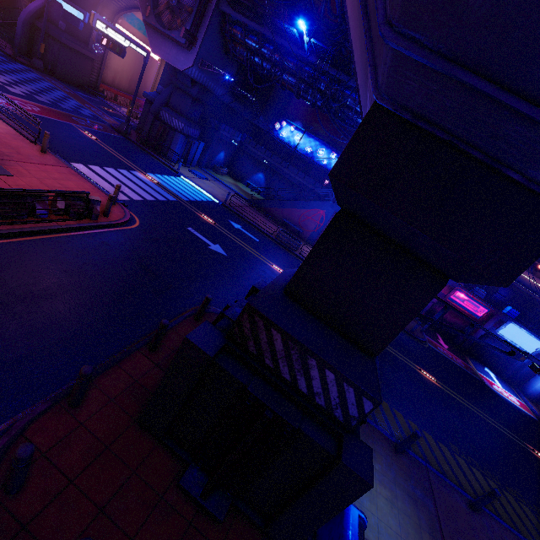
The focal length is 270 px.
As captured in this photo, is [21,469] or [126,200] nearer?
[21,469]

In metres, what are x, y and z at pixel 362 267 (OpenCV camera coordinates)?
(1.62, -0.05, 4.72)

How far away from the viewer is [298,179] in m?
33.5

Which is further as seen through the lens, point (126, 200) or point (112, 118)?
point (112, 118)

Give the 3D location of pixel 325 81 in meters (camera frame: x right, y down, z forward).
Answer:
(4.02, -13.71, 19.62)

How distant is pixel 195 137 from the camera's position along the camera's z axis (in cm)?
2744

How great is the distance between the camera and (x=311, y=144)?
125 ft

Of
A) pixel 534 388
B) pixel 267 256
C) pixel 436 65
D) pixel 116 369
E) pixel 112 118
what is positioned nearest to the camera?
pixel 436 65

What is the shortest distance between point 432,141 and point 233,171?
35.0m

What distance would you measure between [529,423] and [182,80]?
38371mm

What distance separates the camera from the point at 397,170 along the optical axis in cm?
379

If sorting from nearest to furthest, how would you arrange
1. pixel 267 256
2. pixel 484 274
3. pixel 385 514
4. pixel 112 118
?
pixel 484 274 → pixel 385 514 → pixel 267 256 → pixel 112 118

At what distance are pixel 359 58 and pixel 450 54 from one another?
16.4ft

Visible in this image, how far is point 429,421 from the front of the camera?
12.5 m

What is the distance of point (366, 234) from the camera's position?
15.0ft

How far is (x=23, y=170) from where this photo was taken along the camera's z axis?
11.5 meters

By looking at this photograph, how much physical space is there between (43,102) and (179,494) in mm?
28571

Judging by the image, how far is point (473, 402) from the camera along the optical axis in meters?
17.1

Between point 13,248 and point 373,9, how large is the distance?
10.6 metres

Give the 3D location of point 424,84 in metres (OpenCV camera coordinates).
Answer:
(1.50, -1.80, 2.62)

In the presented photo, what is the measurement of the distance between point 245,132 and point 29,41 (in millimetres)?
25628

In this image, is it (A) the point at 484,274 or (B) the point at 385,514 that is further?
(B) the point at 385,514

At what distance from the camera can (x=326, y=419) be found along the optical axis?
5.03 metres
